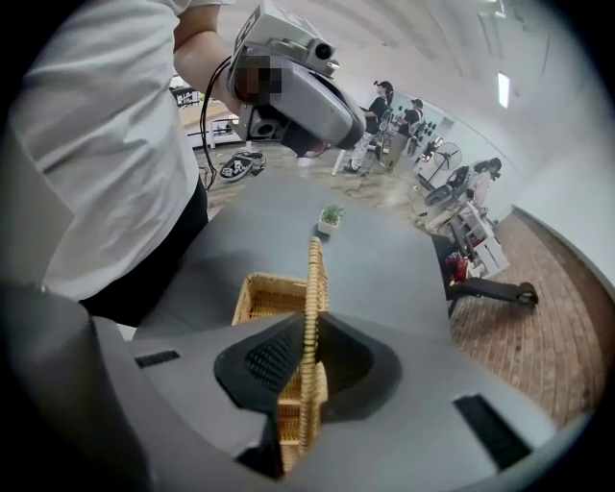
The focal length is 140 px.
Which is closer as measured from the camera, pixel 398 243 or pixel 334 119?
pixel 334 119

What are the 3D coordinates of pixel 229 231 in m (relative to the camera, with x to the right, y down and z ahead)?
(-0.213, -0.030, 0.346)

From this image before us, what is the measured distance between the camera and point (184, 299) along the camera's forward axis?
0.231 metres

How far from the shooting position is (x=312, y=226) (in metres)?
0.425

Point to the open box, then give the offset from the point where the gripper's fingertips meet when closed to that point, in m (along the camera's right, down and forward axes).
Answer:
(265, 298), offset (-0.088, 0.062, 0.175)

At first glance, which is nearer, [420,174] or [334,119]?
[334,119]

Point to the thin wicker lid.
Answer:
[312, 288]

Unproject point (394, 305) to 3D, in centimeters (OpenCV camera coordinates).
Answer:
(22.4, 16.9, 34.4)

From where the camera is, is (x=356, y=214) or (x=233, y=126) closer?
(x=233, y=126)

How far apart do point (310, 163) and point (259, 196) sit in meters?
2.100

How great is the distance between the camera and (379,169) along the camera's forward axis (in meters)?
2.866

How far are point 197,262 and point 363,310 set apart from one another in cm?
40.4

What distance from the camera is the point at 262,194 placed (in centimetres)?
44.8

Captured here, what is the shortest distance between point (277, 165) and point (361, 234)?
1.962m

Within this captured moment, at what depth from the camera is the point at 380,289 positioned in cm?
36.0

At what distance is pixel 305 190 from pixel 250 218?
229 mm

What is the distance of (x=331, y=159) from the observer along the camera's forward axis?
8.088 ft

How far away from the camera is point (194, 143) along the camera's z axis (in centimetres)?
173.6

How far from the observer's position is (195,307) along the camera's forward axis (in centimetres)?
23.1
